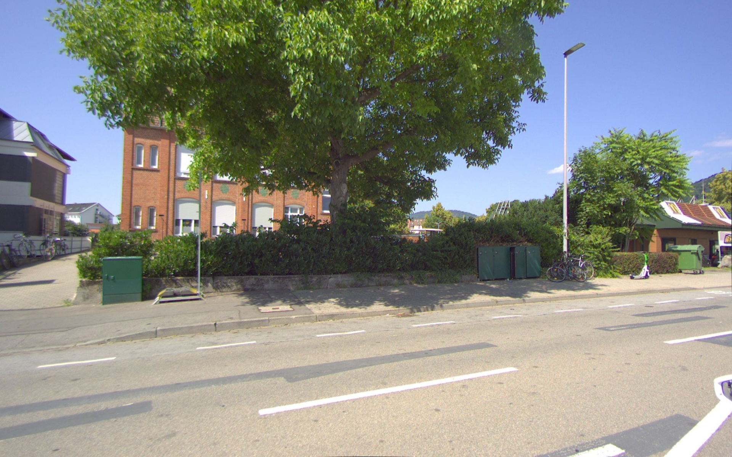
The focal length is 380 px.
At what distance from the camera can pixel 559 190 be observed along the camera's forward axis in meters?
18.9

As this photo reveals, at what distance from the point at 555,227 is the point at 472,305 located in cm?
789

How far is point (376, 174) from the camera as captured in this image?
15.7 meters

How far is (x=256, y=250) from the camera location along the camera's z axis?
1070 centimetres

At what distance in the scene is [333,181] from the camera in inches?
495

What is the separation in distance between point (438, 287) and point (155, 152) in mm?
24865

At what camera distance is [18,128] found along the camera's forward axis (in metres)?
27.4

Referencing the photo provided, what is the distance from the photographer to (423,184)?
1508 cm

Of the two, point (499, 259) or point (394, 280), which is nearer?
point (394, 280)

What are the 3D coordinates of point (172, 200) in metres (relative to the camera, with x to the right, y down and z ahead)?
(-14.55, -2.19, 27.86)

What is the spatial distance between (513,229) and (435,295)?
6233mm

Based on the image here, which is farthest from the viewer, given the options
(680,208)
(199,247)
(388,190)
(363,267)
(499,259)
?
(680,208)

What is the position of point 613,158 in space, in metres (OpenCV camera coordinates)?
(11.84, -3.41, 18.17)

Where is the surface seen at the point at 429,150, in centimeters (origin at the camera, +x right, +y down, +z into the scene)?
(185, -237, 1147)

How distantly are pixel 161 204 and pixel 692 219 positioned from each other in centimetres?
4166

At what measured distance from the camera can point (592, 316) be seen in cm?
778

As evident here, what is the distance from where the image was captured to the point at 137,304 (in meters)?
8.69

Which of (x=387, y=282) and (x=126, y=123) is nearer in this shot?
(x=126, y=123)

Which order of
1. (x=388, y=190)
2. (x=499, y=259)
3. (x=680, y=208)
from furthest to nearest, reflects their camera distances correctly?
(x=680, y=208) > (x=388, y=190) > (x=499, y=259)

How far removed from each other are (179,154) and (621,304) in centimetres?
2881

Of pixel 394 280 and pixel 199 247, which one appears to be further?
pixel 394 280

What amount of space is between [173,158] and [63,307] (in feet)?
71.9

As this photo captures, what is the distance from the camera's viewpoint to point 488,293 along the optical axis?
1089cm
